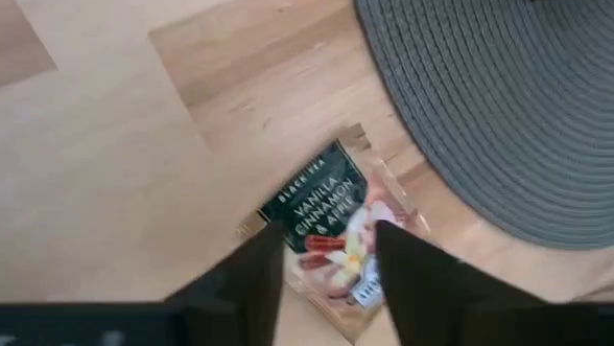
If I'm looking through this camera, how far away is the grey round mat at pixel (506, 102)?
About 17 cm

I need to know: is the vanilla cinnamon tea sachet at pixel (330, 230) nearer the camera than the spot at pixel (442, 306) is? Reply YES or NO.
NO

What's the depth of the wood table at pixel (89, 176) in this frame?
About 11 cm

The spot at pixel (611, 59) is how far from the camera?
About 20 cm

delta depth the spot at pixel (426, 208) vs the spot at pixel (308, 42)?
About 3 cm

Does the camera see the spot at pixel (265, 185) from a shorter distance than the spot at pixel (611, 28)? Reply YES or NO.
YES

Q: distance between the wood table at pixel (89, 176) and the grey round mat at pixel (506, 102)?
About 19 cm

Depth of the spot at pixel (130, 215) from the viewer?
About 12 cm

